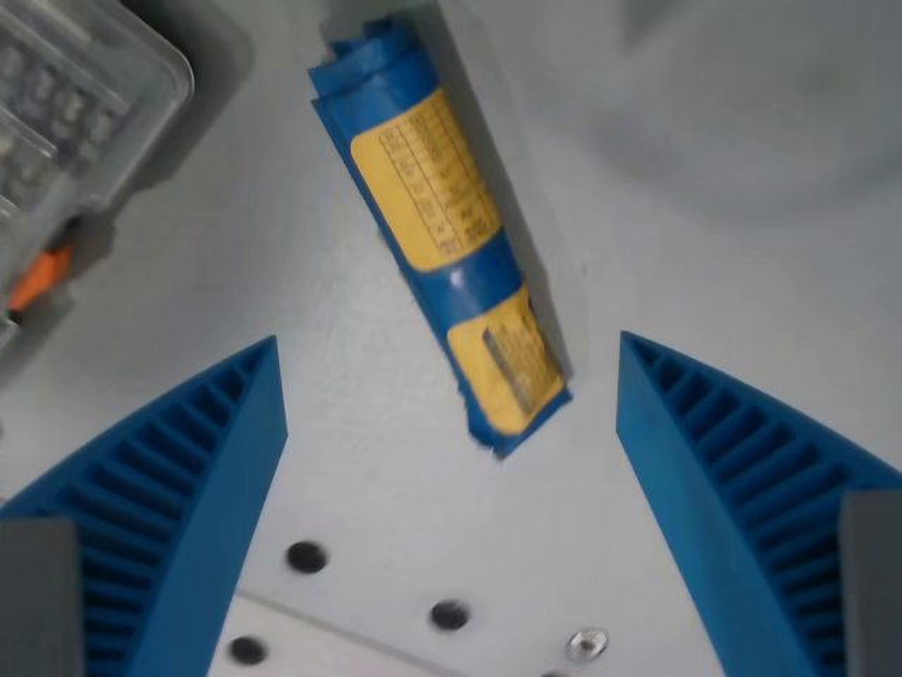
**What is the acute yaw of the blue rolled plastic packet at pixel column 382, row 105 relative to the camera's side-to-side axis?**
67°.

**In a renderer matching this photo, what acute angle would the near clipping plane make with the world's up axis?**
65°.

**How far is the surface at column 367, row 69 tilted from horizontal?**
19°.

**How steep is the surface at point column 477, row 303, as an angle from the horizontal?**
3°.

